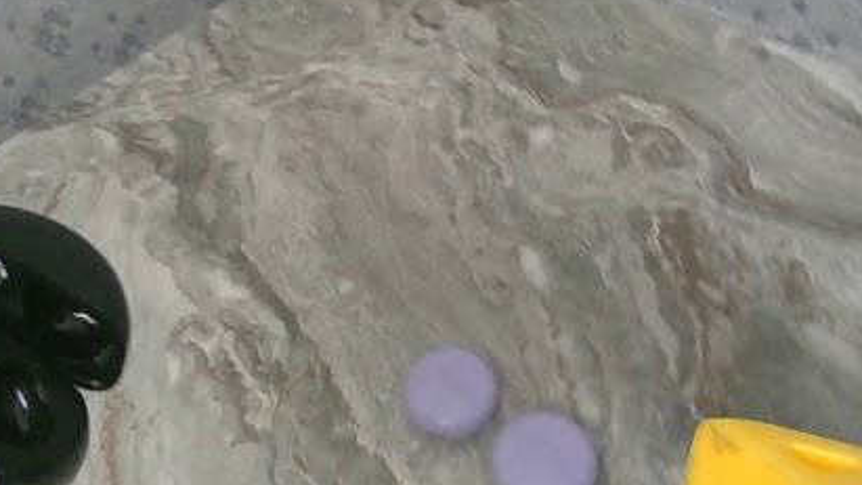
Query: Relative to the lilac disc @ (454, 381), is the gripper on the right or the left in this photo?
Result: Left.
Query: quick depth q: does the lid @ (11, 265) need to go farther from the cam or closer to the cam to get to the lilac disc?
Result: Farther.
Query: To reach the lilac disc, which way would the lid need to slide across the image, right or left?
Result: Right.
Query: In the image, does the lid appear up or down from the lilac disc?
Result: Up.
